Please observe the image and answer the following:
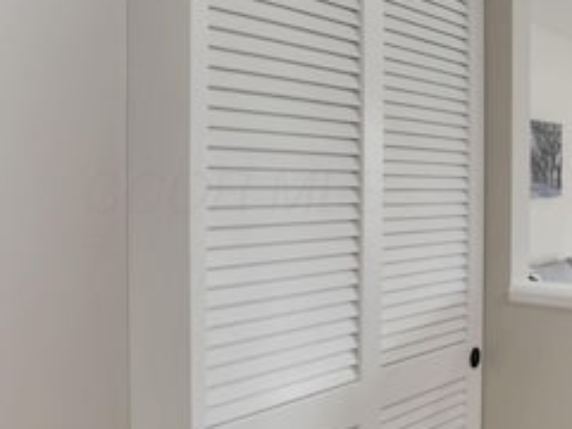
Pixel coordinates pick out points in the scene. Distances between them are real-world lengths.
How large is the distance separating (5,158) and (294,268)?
2.03ft

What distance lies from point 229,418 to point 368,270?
512 millimetres

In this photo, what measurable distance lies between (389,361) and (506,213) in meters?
0.64

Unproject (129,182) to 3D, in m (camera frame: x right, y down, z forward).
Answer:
(-0.24, -0.05, 1.04)

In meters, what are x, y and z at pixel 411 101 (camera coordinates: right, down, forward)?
(0.32, -0.30, 1.84)

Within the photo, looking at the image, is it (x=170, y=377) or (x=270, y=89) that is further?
(x=270, y=89)

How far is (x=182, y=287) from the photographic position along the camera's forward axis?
1.14 metres

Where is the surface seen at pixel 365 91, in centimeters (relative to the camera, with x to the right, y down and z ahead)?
(18, -28, 162)

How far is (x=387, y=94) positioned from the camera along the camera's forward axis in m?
1.75

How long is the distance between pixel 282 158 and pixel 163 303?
450 millimetres

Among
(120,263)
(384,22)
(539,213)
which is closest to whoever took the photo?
(120,263)

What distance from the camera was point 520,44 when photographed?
2.17 m

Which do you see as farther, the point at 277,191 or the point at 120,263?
the point at 277,191

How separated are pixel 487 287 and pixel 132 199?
1.41m

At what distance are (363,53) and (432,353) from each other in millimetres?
846

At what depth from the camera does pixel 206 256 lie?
50.3 inches

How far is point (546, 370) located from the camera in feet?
6.74

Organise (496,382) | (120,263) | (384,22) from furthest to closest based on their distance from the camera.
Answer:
(496,382)
(384,22)
(120,263)

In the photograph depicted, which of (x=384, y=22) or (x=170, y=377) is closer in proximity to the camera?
(x=170, y=377)

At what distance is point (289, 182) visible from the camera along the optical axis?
1.45 m

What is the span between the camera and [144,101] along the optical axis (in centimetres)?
106

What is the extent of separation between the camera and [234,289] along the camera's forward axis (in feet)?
4.39

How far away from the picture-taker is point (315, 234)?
5.01ft
